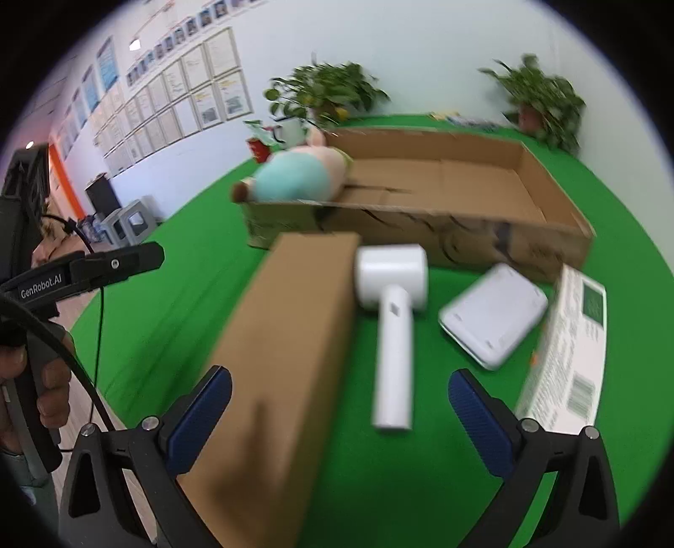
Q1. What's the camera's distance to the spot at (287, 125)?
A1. It's 63.8 centimetres away.

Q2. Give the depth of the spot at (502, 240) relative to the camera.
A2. It's about 19.4 centimetres away.

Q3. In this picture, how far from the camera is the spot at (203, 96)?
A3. Around 108.5 centimetres.

